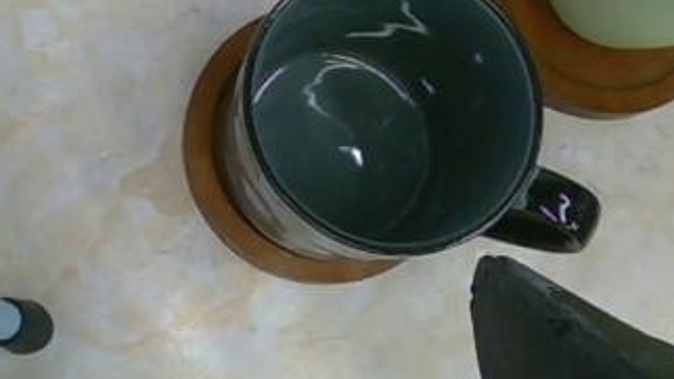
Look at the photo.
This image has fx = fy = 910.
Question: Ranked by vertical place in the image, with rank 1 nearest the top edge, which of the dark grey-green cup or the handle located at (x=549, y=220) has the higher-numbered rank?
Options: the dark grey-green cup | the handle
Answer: the handle

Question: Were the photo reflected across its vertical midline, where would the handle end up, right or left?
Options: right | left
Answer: left

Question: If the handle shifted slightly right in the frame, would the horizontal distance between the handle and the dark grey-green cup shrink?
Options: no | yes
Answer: no

